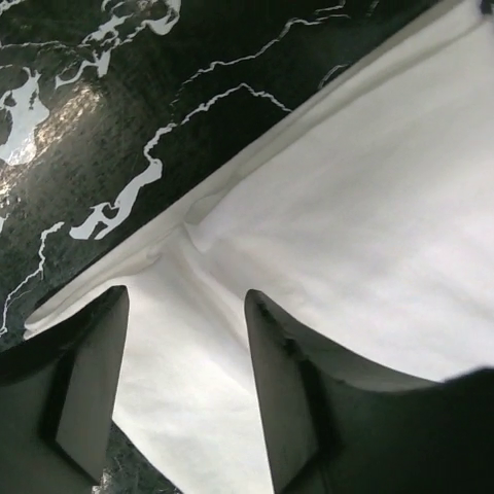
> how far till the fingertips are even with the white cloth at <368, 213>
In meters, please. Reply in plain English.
It's 0.049 m.
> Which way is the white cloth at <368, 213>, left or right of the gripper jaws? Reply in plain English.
Right.
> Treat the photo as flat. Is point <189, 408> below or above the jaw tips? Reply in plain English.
In the photo, point <189, 408> is below the jaw tips.
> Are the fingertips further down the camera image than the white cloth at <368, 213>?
Yes.
